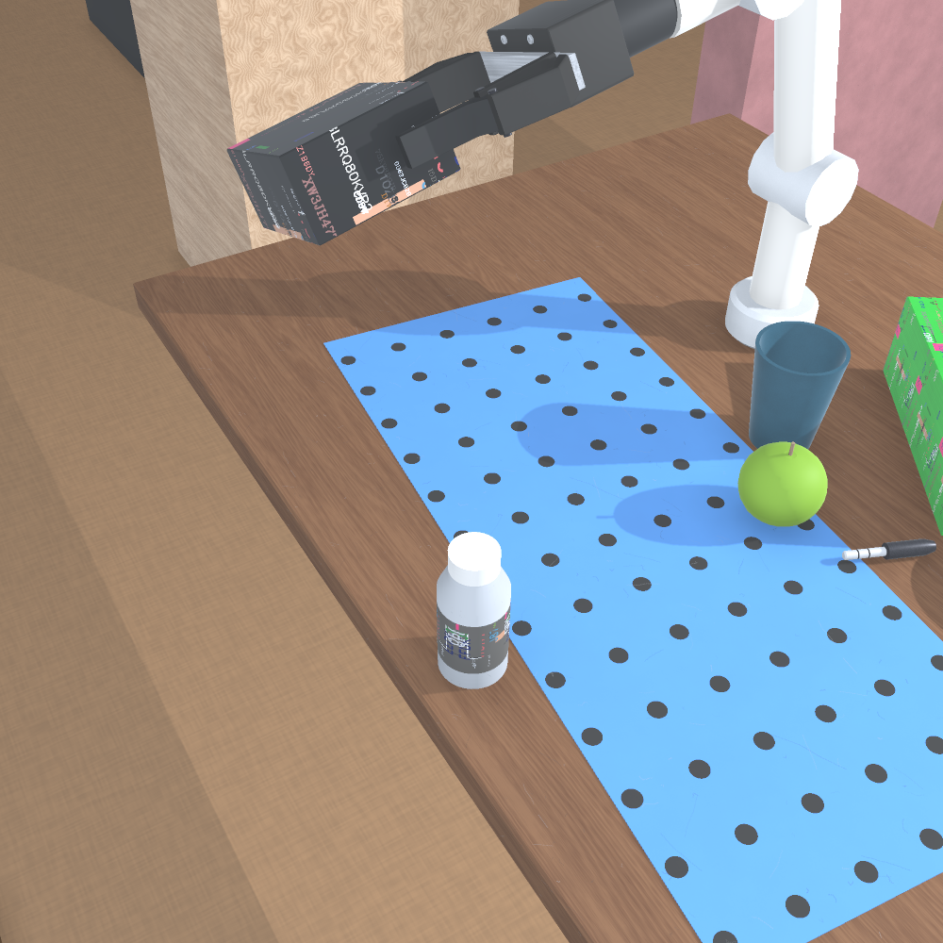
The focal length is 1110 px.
Tell which is farther away: the surface at (253, 40) or the box @ (339, 161). Answer in a sentence.
Out of the surface at (253, 40) and the box @ (339, 161), the one further from the camera is the surface at (253, 40).
How far back from the lens is the cup @ (792, 392)? Answer in a sentence.
Looking through the camera, the cup @ (792, 392) is about 779 millimetres away.
Please compare the bottle @ (473, 613) and the plug @ (894, 550) and say which is nearer to the camera. Answer in a sentence.
Between the bottle @ (473, 613) and the plug @ (894, 550), the one closer to the camera is the bottle.
Is the surface at (514, 7) out past 1000 millimetres from the camera?
yes
Can you estimate how far the plug @ (894, 550) is from the surface at (907, 353)? Answer in a sentence.
The estimated distance from the plug @ (894, 550) to the surface at (907, 353) is 188 millimetres.
Judging from the image, how far is the surface at (253, 40) from the bottle @ (473, 613)? Answer in a sentence.
As the crow flies, the surface at (253, 40) to the bottle @ (473, 613) is 1474 millimetres.
Checking: how far is the surface at (870, 302) from my camera right now? Answer in a sentence.
The depth at the surface at (870, 302) is 985 millimetres.
What's nearer the camera in this picture, the surface at (907, 353) or the surface at (891, 237)? Answer in a sentence.
Of the surface at (907, 353) and the surface at (891, 237), the one in front from the camera's view is the surface at (907, 353).
